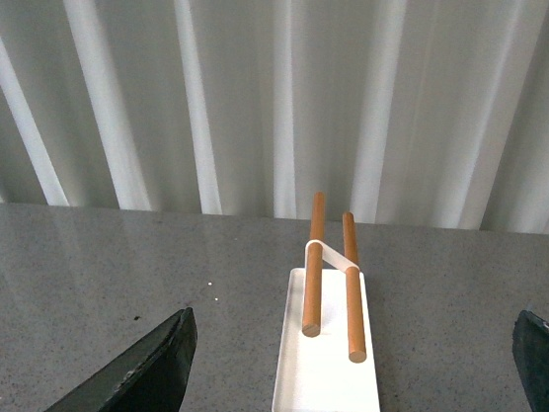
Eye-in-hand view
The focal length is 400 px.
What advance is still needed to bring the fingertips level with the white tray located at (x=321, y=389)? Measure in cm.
19.6
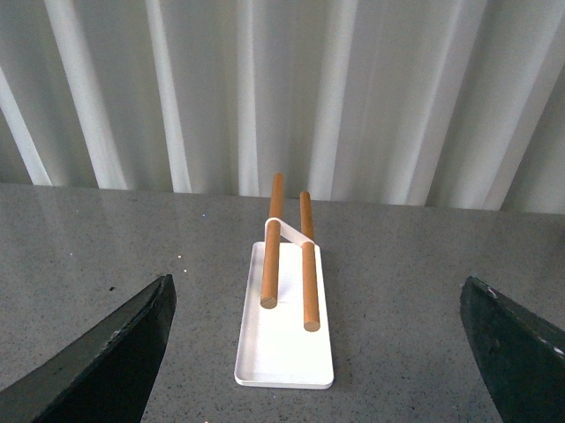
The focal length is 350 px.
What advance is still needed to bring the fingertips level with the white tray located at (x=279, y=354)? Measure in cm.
18.6
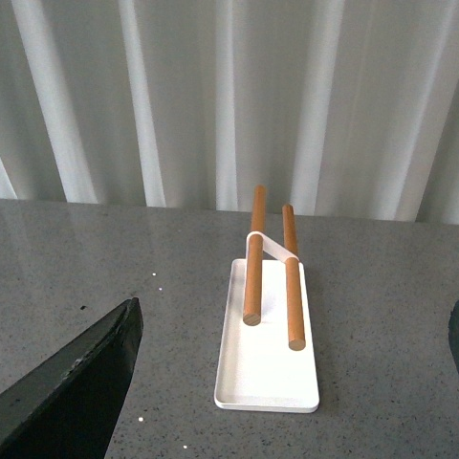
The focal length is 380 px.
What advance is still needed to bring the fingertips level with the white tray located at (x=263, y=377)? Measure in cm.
19.6
